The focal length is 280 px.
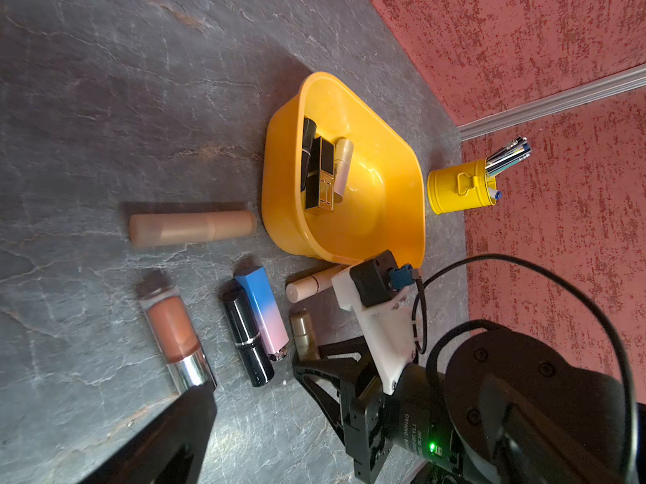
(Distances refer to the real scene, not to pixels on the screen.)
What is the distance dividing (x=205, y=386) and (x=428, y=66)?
0.74 metres

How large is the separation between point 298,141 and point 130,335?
0.553 ft

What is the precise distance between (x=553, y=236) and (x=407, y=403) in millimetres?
721

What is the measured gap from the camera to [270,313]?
0.809ft

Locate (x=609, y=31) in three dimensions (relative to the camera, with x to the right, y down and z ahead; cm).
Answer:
(57.2, -39.4, 50.5)

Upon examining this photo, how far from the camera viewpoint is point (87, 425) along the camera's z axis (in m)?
0.17

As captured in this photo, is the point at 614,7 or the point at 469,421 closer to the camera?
the point at 469,421

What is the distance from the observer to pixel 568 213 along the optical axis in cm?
65.6

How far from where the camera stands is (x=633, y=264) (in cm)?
56.6

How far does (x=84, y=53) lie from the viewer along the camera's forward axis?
0.610 ft

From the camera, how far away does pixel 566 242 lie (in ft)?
2.14

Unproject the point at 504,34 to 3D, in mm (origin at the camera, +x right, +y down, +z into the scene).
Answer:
(371, -396, 534)

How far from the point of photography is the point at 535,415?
7.0 centimetres

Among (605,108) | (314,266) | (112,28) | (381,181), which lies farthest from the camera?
(605,108)

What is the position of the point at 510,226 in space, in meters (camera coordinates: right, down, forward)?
(0.527, -0.040, 0.740)

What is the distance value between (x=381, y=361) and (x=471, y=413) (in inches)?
3.26

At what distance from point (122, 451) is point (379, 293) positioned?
0.520ft

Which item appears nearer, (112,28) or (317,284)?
(112,28)

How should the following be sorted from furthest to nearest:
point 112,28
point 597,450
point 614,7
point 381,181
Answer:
1. point 614,7
2. point 381,181
3. point 112,28
4. point 597,450

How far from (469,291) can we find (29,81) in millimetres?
890

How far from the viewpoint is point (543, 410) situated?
4.50 inches

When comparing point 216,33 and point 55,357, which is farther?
point 216,33

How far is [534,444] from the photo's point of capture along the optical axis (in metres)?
0.07
